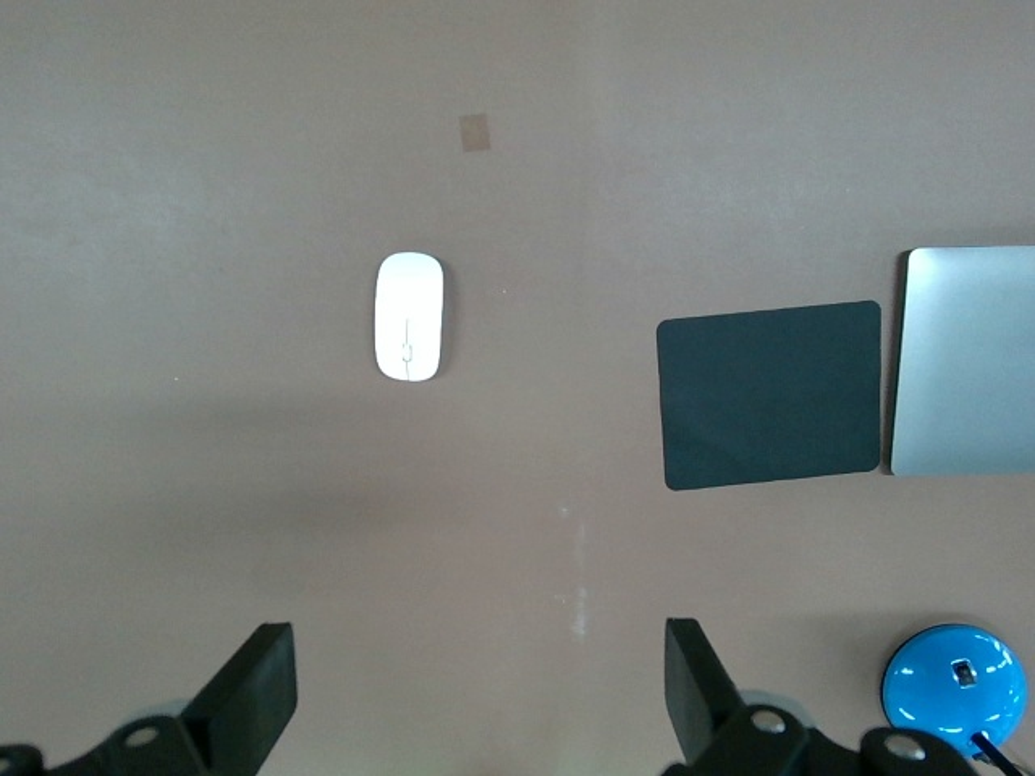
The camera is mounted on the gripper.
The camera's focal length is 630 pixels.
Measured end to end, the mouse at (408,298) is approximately 11.1 cm.
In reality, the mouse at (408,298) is 5.8 cm wide.
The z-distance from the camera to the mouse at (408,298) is 54.3 cm.
